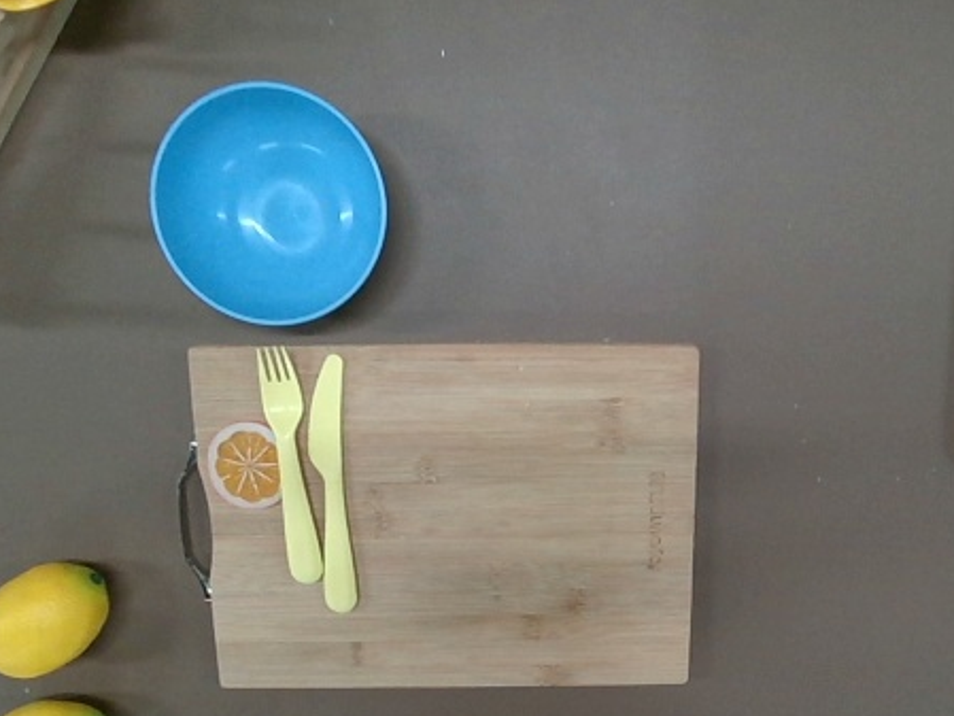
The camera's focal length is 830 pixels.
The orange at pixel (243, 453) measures 0.045 m across.
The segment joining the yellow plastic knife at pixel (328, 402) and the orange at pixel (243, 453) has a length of 0.066 m.
